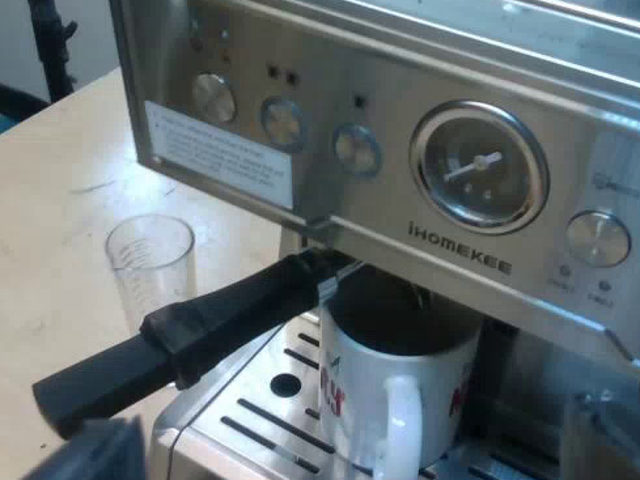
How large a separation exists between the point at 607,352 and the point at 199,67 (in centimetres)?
17.5

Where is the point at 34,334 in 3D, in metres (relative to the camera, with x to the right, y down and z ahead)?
(-0.205, 0.068, 0.582)

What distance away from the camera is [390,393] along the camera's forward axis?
1.215 feet

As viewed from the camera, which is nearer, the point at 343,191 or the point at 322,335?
the point at 343,191

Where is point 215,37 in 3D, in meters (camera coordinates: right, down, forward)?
(-0.036, -0.071, 0.285)

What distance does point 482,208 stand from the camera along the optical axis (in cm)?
26.4

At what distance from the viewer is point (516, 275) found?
26.8 cm

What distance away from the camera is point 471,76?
0.782ft

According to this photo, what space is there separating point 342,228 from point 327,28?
77 mm

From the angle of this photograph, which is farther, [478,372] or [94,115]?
[94,115]

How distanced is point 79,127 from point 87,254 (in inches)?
7.59

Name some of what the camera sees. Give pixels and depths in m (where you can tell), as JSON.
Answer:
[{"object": "pressure gauge", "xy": [479, 168], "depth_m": 0.258}, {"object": "measuring glass", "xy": [152, 263]}, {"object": "mug", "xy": [386, 381], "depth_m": 0.375}, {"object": "wooden table", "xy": [7, 255], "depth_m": 0.647}]

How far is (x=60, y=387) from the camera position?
29.7cm

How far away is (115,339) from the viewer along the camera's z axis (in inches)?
22.78

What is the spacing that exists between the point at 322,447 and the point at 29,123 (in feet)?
1.663

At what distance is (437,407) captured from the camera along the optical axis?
0.399 metres

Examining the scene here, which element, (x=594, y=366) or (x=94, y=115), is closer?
(x=594, y=366)

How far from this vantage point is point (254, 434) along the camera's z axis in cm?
44.5
